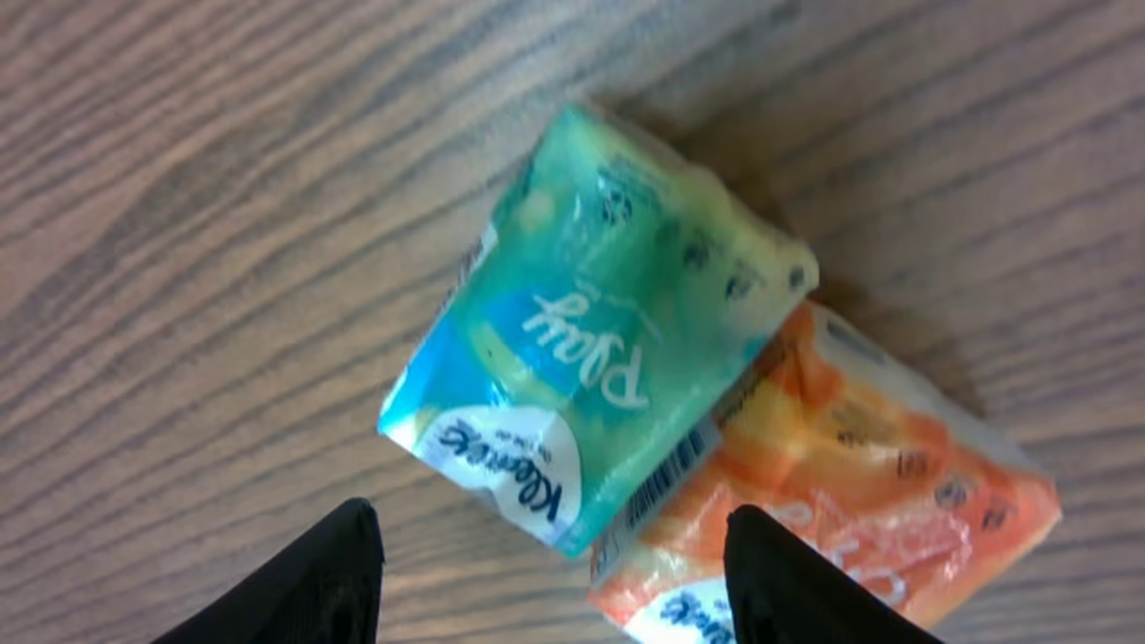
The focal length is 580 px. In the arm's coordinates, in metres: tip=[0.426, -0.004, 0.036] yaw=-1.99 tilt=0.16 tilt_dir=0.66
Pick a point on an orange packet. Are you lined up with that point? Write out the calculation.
Orange packet: at (920, 501)
Going straight down, the gripper lands at: (576, 488)
Error right in the image ≈ 0.056 m
Error up in the image ≈ 0.006 m (as if seen from straight overhead; perspective puts the point's pixel below the landing spot)
Image right, in the arm's axes = (cos(yaw), sin(yaw)) = (cos(-1.99), sin(-1.99)) = (-0.407, -0.913)
Image up, in the arm's axes = (-sin(yaw), cos(yaw)) = (0.913, -0.407)
Move = error right × image right + error up × image up = 0.056 × (-0.407, -0.913) + 0.006 × (0.913, -0.407) = (-0.017, -0.054) m
Goal = tip + move = (0.426, -0.004) + (-0.017, -0.054) = (0.409, -0.058) m
Length of the move = √((-0.017)² + (-0.054)²) = 0.057 m
Lined up (within 0.02 m)? 0.057 ≥ 0.02, so no
